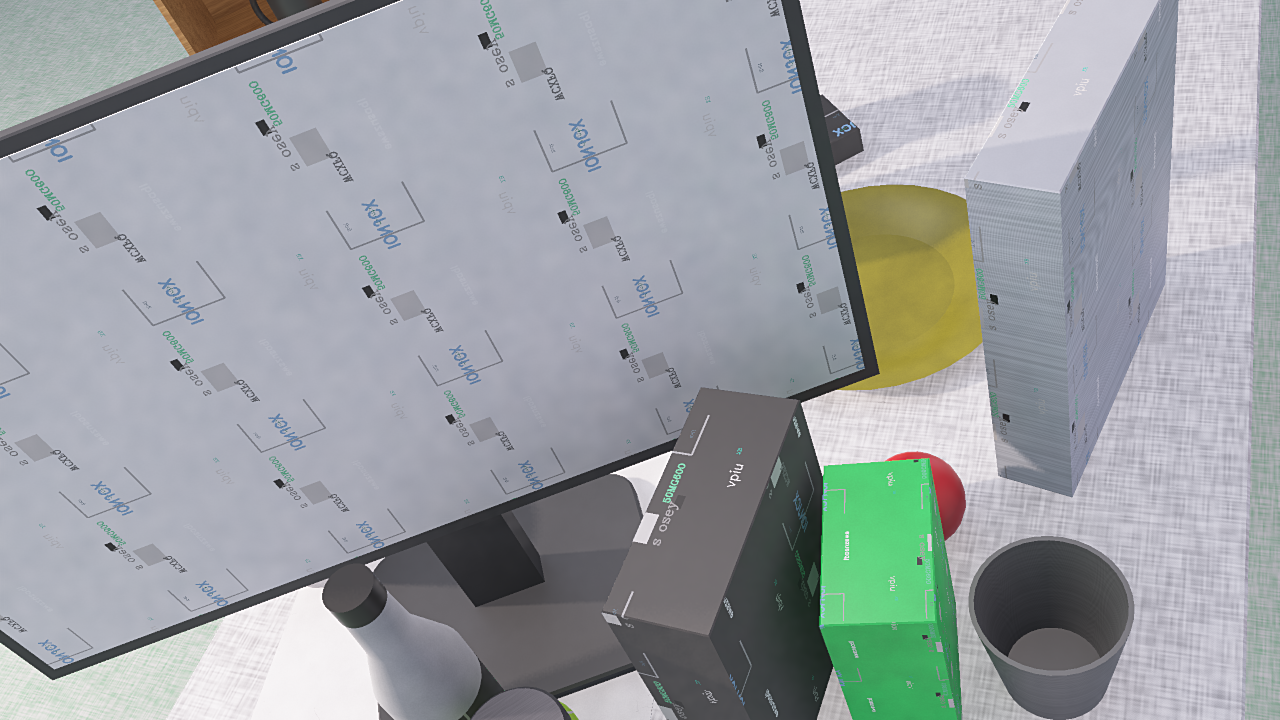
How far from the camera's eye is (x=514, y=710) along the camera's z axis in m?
0.677

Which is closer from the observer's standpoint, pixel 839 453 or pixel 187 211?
pixel 187 211

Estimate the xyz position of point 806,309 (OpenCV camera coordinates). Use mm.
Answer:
(102, -31, 729)

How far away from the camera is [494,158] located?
60.6 cm

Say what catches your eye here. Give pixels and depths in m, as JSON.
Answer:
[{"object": "monitor", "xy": [402, 313], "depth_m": 0.662}, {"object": "bottle", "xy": [408, 652], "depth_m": 0.667}]

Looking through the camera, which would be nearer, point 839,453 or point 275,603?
point 839,453

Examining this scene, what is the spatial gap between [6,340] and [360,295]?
0.180 meters

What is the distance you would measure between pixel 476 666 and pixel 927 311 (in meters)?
0.463

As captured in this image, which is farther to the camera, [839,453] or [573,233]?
[839,453]

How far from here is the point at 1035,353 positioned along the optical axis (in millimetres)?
719

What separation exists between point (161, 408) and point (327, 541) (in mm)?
156

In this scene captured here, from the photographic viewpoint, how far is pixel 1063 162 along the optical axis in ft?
2.059

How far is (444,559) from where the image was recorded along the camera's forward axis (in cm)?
83.4

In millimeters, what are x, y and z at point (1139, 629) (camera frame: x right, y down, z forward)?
(310, 167, 740)

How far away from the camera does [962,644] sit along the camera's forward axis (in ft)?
2.513

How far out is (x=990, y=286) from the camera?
2.281 feet

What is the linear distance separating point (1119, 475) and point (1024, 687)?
0.656ft

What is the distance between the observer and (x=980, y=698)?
0.740 m
